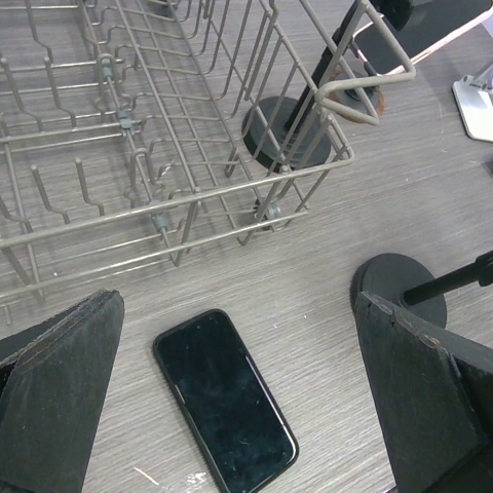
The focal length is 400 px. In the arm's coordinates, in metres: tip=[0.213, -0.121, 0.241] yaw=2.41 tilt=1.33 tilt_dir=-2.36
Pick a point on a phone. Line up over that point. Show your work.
Phone: pixel (233, 416)
Going straight down, the gripper lands at: (174, 378)
Gap right in the picture ≈ 0.052 m
Gap up in the picture ≈ -0.030 m
Picture right, in the arm's axes = (cos(yaw), sin(yaw)) = (cos(2.41), sin(2.41)) = (-0.744, 0.668)
Picture up, in the arm's axes = (-sin(yaw), cos(yaw)) = (-0.668, -0.744)
Move = gap right · picture right + gap up · picture up = 0.052 · (-0.744, 0.668) + (-0.030) · (-0.668, -0.744) = (-0.019, 0.057) m
Target = tip + move = (0.213, -0.121) + (-0.019, 0.057) = (0.194, -0.064) m
Length of the move = √((-0.019)² + 0.057²) = 0.060 m
Lined up before moving (within 0.02 m)? 0.060 ≥ 0.02, so no
